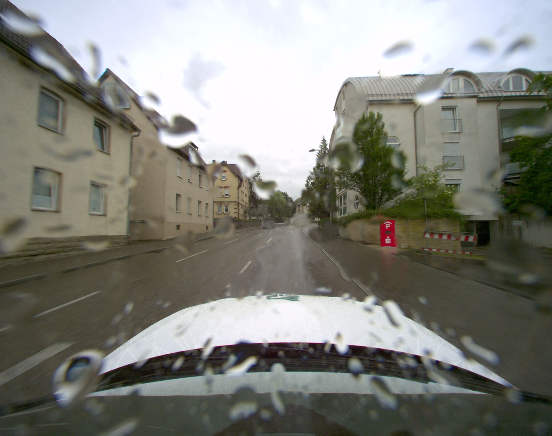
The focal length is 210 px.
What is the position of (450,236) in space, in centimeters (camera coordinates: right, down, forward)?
(771, 87, 934)

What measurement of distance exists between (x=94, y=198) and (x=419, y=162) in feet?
69.0

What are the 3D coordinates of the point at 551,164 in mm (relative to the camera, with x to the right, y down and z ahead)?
(16686, -3171, 12703)

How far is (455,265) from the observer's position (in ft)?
30.3

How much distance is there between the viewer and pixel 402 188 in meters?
13.5

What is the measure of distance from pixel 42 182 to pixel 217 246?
24.6 ft

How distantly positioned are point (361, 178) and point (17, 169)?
16.2m

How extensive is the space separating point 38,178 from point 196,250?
21.1 ft

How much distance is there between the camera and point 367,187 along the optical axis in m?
15.2

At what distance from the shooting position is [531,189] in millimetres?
13337

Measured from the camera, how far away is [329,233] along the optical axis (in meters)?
20.7

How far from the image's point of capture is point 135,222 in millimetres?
15074

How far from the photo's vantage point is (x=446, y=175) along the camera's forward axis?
15.1 m

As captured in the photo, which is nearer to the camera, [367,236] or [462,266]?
[462,266]

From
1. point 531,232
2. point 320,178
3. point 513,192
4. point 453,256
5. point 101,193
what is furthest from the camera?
point 320,178

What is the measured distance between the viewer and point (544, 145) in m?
16.0

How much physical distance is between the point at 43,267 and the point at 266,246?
841cm

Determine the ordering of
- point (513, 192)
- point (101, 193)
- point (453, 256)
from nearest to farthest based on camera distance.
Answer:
point (453, 256) → point (101, 193) → point (513, 192)

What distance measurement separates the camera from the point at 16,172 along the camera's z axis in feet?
22.8

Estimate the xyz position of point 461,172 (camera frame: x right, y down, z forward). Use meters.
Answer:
(13.22, -3.20, 15.06)

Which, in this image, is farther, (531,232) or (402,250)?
(531,232)

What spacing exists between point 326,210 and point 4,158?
26.5 m

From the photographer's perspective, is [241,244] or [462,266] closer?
[462,266]
